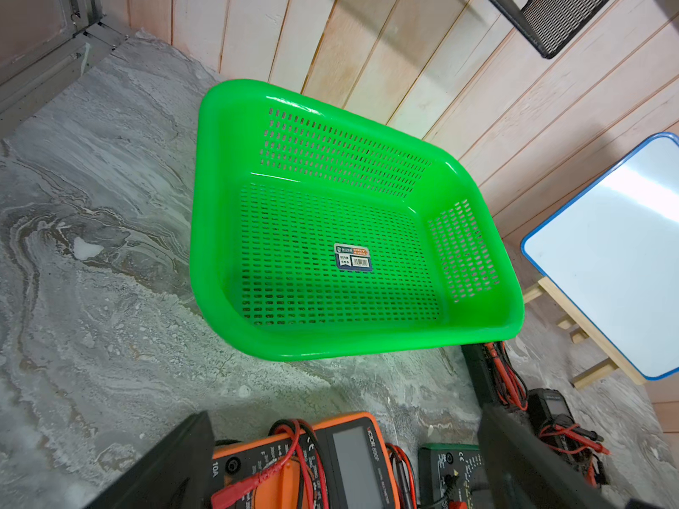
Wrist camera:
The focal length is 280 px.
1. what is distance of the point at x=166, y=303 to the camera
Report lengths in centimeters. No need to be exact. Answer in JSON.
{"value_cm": 26}
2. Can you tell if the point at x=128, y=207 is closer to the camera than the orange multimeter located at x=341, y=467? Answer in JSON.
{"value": false}
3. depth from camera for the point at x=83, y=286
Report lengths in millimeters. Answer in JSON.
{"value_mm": 236}
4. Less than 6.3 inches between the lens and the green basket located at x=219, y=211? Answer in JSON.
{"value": false}
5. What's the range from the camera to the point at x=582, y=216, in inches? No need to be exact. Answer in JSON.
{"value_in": 15}
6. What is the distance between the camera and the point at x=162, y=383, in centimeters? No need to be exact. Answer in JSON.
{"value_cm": 23}
